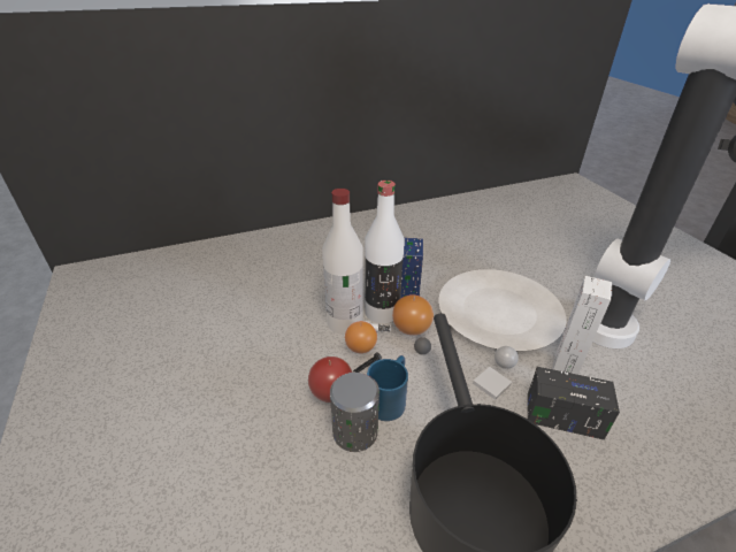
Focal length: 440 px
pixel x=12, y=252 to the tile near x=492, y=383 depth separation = 1.500 metres.
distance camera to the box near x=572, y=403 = 0.692 metres.
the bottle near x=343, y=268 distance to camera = 0.813 metres.
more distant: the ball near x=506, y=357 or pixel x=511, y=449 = The ball near x=506, y=357.
